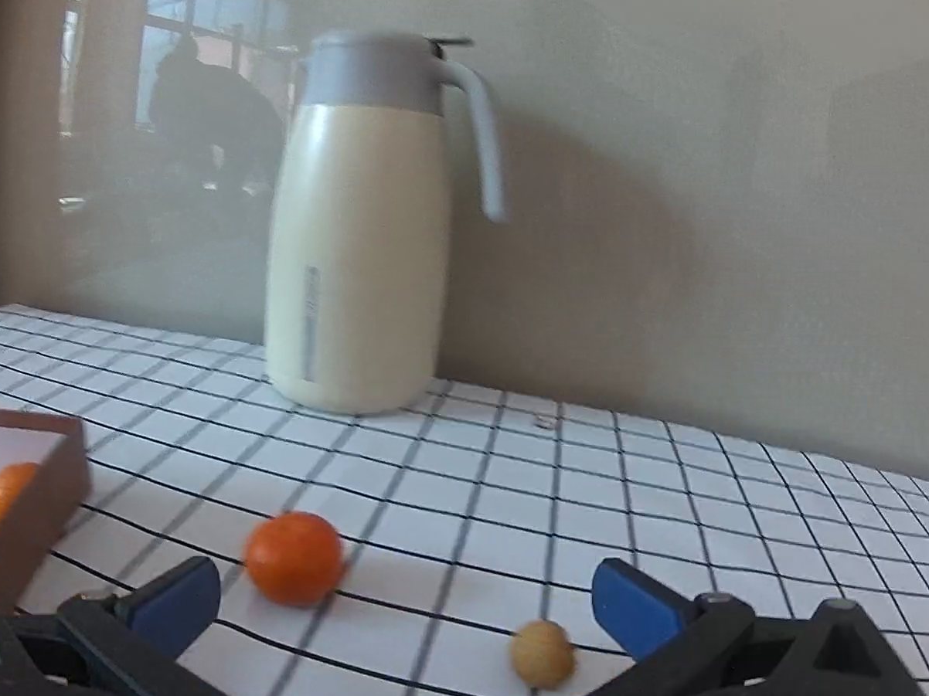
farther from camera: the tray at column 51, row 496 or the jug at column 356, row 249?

jug

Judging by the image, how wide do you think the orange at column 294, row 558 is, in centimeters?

4.3

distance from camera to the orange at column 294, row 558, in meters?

0.230

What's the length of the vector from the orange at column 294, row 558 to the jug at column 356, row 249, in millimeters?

220

